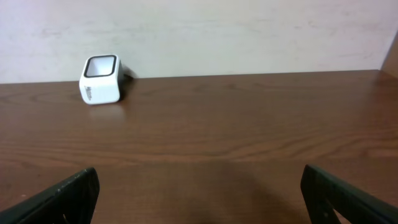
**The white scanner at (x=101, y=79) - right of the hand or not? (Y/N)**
N

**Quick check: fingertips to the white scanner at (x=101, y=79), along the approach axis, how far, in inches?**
15.1 inches

